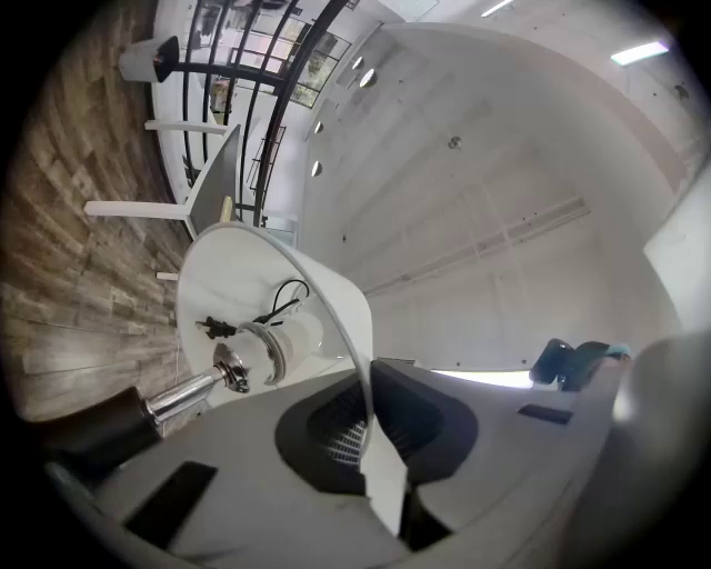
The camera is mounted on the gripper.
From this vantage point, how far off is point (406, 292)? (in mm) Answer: 2991 millimeters
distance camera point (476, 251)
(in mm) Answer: 1996 millimeters
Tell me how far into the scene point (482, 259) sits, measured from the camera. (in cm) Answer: 192.9 centimeters
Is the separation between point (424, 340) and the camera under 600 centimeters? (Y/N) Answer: Y
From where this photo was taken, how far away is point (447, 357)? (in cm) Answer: 228.9 centimeters
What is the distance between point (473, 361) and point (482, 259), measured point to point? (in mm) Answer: 1410 millimeters
